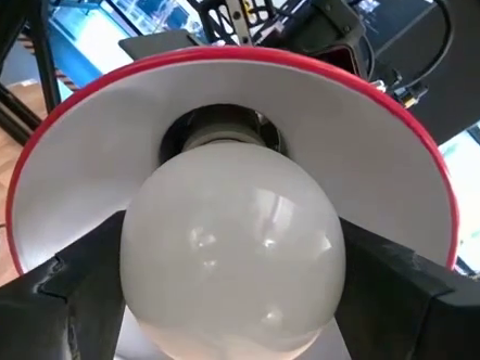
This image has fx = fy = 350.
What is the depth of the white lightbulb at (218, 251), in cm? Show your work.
Real size ≈ 5.2 cm
Edges: (121, 251), (344, 251)
Size in the image = 344 - 121 = 223 px
Distance = focal length · real size / size in the image = 350 · 5.2 / 223 = 8.2 cm
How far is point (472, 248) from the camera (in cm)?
354.6
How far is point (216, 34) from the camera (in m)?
0.280
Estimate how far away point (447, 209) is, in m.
0.113
